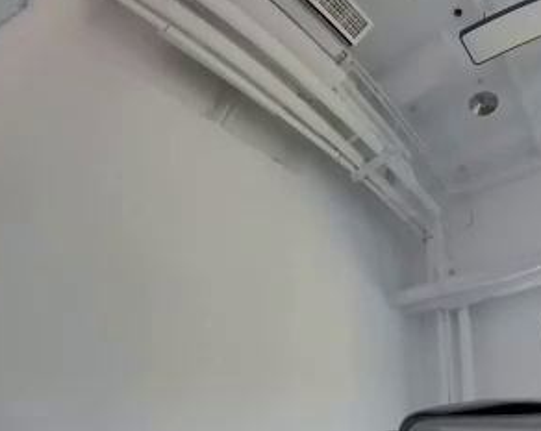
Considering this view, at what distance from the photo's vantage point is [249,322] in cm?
144.9

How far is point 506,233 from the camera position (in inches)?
70.33

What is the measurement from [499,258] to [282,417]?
2.052 meters

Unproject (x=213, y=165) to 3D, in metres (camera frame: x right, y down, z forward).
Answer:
(-0.328, -0.288, 1.758)

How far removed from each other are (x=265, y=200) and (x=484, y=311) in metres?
1.928

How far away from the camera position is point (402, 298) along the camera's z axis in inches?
78.22

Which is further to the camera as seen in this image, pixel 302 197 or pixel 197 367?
pixel 302 197

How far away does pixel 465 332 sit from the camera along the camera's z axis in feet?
5.459

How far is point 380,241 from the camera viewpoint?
2.384 m

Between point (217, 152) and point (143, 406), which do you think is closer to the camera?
point (143, 406)

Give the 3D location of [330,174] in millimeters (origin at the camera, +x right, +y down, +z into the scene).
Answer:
(478, -347, 2348)

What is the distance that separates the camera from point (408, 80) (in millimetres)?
2035

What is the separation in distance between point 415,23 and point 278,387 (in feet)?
8.297

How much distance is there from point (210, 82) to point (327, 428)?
2.328 m

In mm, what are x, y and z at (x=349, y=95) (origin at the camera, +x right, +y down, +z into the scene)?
(459, -804, 1798)

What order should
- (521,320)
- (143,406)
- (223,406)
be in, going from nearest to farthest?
(143,406), (223,406), (521,320)

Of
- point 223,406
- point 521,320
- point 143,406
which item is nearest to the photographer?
point 143,406

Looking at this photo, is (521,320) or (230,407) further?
(521,320)

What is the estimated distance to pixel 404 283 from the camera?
7.710ft

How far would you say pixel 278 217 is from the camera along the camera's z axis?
6.107ft

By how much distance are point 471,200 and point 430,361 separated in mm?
1603

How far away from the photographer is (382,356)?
71.01 inches

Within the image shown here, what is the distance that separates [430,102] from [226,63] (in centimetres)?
158.8
